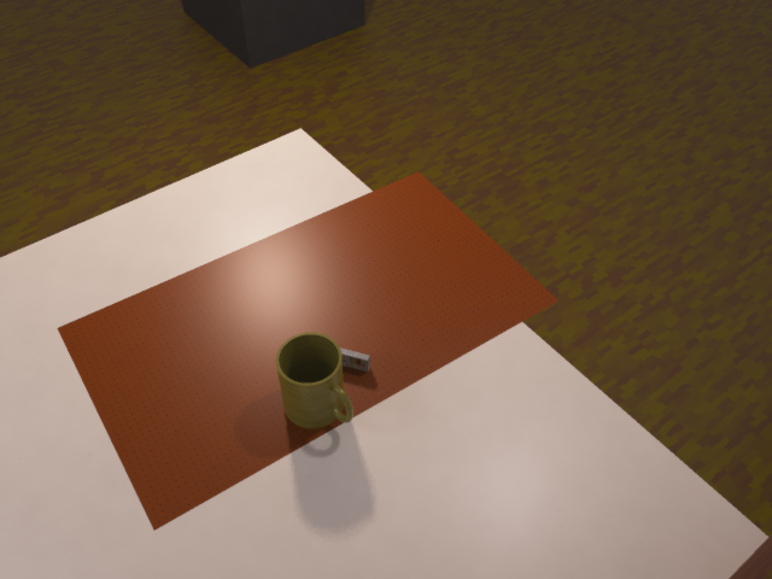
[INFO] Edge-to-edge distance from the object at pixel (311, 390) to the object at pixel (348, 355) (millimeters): 30
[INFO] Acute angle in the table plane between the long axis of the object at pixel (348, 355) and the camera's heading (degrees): 74
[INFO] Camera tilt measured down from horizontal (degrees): 49
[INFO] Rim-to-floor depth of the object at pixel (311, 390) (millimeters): 102
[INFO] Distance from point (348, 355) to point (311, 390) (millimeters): 134
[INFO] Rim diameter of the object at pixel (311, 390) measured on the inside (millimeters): 80
